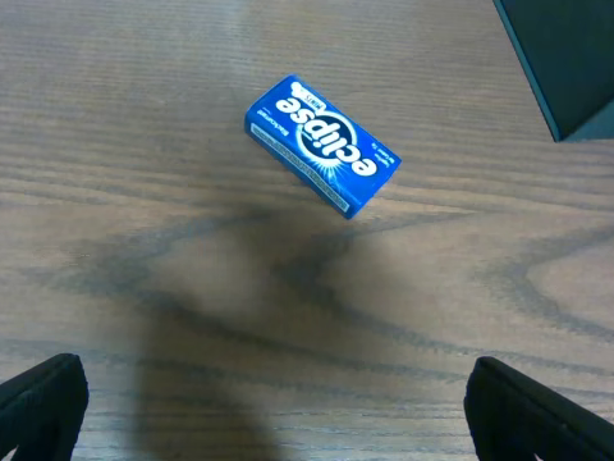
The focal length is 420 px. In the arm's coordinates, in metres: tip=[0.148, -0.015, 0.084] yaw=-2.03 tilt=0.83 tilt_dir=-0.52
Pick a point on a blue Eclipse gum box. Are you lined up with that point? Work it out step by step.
Blue Eclipse gum box: pixel (316, 141)
Spot straight below the gripper: (254, 386)
Error right in the image ≈ 0.028 m
Error up in the image ≈ 0.115 m
Image right, in the arm's axes = (cos(yaw), sin(yaw)) = (cos(-2.03), sin(-2.03)) = (-0.443, -0.896)
Image up, in the arm's axes = (-sin(yaw), cos(yaw)) = (0.896, -0.443)
Move = error right × image right + error up × image up = 0.028 × (-0.443, -0.896) + 0.115 × (0.896, -0.443) = (0.091, -0.076) m
New position = tip + move = (0.148, -0.015) + (0.091, -0.076) = (0.239, -0.091) m
Distance to move = √(0.091² + (-0.076)²) = 0.119 m
Lined up (within 0.02 m)? 0.119 ≥ 0.02, so no
